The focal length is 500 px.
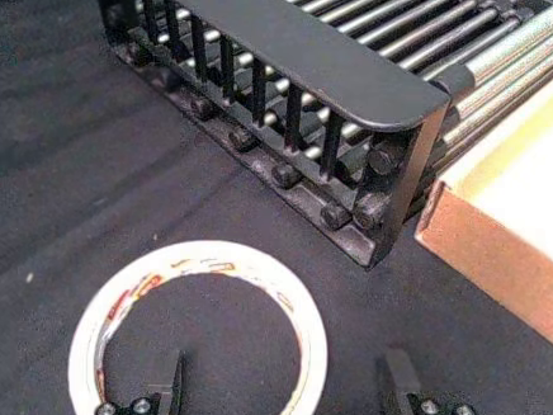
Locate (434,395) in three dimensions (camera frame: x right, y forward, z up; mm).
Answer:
(58, 182, -69)

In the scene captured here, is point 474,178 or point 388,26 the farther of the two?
point 388,26

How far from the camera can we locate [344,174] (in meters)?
0.233

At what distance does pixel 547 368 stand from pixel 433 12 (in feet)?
0.798

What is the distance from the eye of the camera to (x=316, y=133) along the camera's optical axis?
25.1cm

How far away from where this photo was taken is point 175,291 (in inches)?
8.12

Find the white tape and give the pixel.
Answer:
[199,353]

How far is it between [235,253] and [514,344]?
0.116 metres

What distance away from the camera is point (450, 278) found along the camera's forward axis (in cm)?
21.4

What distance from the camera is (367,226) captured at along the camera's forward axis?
20.0 centimetres

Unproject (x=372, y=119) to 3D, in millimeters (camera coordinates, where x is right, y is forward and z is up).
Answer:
(27, 144, 25)

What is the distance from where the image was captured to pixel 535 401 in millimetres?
182

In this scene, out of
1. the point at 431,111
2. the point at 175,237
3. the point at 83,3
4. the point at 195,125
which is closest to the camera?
the point at 431,111

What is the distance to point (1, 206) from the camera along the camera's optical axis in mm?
232

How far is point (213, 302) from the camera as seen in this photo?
0.668 feet

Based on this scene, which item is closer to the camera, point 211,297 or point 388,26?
point 211,297

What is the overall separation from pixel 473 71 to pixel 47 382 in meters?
0.190

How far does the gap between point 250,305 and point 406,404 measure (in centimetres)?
7.2
